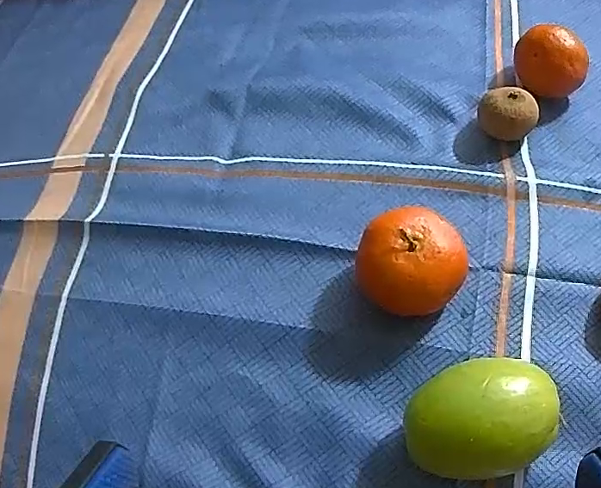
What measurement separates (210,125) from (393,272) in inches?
5.21

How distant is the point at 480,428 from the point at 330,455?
0.060 metres

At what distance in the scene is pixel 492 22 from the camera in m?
0.255

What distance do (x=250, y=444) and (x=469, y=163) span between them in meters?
0.147

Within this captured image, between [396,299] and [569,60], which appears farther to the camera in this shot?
[569,60]

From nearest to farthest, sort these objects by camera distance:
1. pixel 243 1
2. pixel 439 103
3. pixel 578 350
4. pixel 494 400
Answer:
pixel 494 400 < pixel 578 350 < pixel 439 103 < pixel 243 1

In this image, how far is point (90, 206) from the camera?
251 millimetres

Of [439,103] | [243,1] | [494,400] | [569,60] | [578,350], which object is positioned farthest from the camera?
[243,1]

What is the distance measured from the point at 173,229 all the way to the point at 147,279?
0.083 ft

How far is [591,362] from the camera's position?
17.0 cm

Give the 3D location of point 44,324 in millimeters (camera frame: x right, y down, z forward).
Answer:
(-121, 35, 227)

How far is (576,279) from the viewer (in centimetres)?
18.6

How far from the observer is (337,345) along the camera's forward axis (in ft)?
0.638

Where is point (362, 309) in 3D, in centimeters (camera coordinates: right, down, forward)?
(2.4, 2.5, 19.9)

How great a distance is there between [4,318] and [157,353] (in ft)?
0.309

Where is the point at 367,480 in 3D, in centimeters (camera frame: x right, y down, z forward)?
(2.2, 8.2, 16.9)

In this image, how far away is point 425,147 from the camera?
0.227 meters

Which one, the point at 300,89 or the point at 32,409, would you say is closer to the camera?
the point at 32,409

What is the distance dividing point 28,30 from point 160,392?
0.321 meters

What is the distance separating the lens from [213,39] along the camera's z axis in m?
0.291

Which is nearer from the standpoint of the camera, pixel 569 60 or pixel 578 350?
pixel 578 350

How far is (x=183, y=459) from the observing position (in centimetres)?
18.6

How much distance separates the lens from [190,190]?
242 mm
